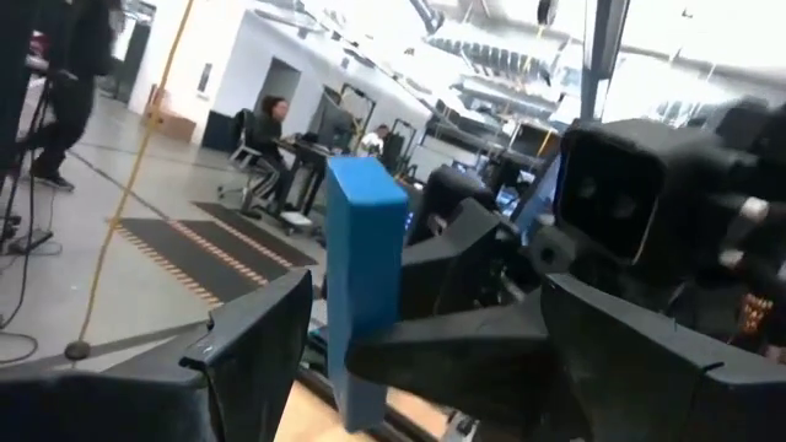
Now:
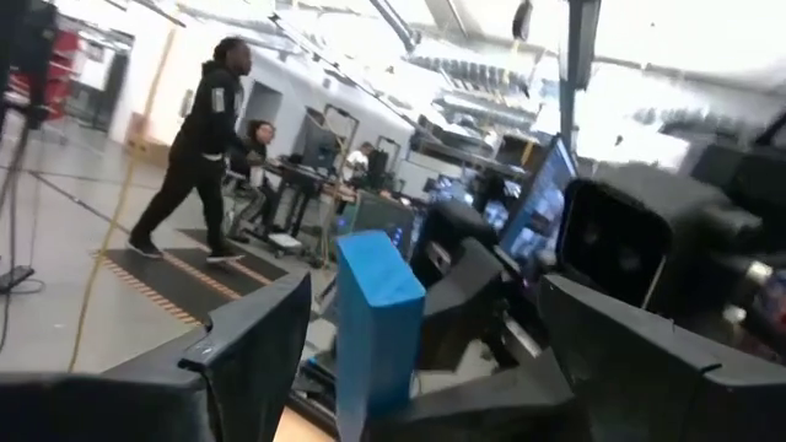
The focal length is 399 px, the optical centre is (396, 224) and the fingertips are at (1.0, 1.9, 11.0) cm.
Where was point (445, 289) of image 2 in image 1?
[436, 242]
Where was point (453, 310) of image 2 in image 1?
[443, 261]
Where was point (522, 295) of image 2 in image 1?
[518, 252]
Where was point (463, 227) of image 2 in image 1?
[462, 190]
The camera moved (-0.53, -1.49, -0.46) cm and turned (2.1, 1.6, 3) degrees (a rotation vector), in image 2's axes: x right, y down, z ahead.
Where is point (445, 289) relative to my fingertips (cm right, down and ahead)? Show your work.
Match in image 1: (436, 242)
Lens distortion: small
With the camera's turn undone = (436, 242) rotated by (-2.1, -1.6, -3) degrees = (426, 255)
Disparity in y = 255 − 289 = -34 px
Pixels from centre = 255 − 224 = 31 px
Depth = (focal length × move down − pixels from centre × move ahead) ÷ disparity = (399 × (-1.49) − 31 × (-0.46)) ÷ (-34) = (-594.51 − (-14.26)) ÷ (-34) = -580.25 ÷ (-34) = 17.1 cm
Right of the camera = (x − centre x) × depth ÷ focal length = (445 − 396) × 17.1 ÷ 399 = 2.1 cm
Down from the camera = (y − centre y) × depth ÷ focal length = (289 − 224) × 17.1 ÷ 399 = 2.8 cm
Offset = (right, down, depth) − fingertips = (2.1, 2.8, 17.1) − (1.0, 1.9, 11.0) = (1.1, 0.9, 6.1) cm
Would closing now pinch that exact spot? no
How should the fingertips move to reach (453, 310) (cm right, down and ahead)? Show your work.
Match in image 1: (443, 261)
Lens distortion: small
With the camera's turn undone = (443, 261) rotated by (-2.1, -1.6, -3) degrees = (434, 273)
Disparity in y = 273 − 310 = -37 px
Pixels from centre = 273 − 224 = 49 px
Depth = (focal length × move down − pixels from centre × move ahead) ÷ disparity = (399 × (-1.49) − 49 × (-0.46)) ÷ (-37) = (-594.51 − (-22.54)) ÷ (-37) = -571.97 ÷ (-37) = 15.5 cm
Right of the camera = (x − centre x) × depth ÷ focal length = (453 − 396) × 15.5 ÷ 399 = 2.2 cm
Down from the camera = (y − centre y) × depth ÷ focal length = (310 − 224) × 15.5 ÷ 399 = 3.3 cm
Offset = (right, down, depth) − fingertips = (2.2, 3.3, 15.5) − (1.0, 1.9, 11.0) = (1.2, 1.4, 4.5) cm
Would closing now pinch that exact spot? no
